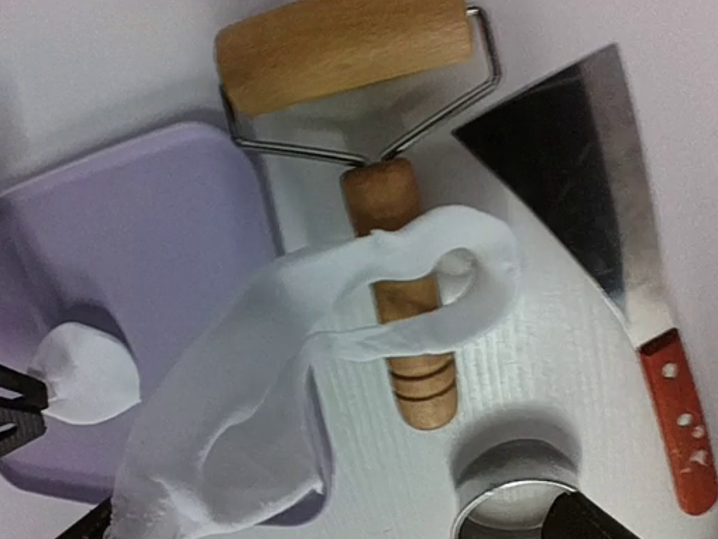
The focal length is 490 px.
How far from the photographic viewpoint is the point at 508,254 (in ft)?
0.600

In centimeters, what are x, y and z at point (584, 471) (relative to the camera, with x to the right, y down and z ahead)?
(11.9, 10.6, 22.2)

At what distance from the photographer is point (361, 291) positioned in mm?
219

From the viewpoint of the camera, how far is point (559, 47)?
0.585 ft

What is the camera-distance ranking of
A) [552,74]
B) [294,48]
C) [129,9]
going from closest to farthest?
[294,48], [552,74], [129,9]

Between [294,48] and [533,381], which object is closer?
[294,48]

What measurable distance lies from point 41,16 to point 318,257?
0.758 ft

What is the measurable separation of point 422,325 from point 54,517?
367mm

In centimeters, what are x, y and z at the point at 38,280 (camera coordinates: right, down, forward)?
(-19.7, 0.5, 25.5)

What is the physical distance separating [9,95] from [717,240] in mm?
393

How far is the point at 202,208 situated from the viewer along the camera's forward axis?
0.728ft

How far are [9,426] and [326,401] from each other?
0.167m

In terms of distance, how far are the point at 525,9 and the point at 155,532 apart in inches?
8.67

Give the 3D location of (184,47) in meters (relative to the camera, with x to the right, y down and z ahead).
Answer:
(-0.083, -0.107, 0.207)

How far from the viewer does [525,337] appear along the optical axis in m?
0.212

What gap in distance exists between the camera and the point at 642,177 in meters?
0.184

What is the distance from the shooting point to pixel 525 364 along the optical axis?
21.4cm

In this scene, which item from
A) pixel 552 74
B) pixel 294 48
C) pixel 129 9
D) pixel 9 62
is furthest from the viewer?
pixel 9 62

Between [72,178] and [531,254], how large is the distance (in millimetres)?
238

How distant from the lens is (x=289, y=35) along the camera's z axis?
0.161m

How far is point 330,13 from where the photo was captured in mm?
157

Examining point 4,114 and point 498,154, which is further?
point 4,114

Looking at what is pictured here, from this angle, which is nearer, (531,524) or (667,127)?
(667,127)
